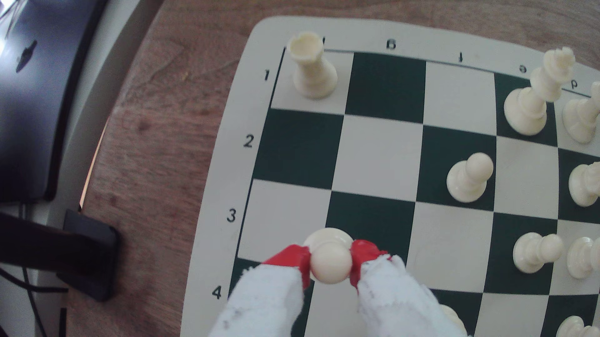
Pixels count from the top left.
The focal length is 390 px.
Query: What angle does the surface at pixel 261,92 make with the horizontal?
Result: 2 degrees.
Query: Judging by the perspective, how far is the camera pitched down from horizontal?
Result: 71 degrees.
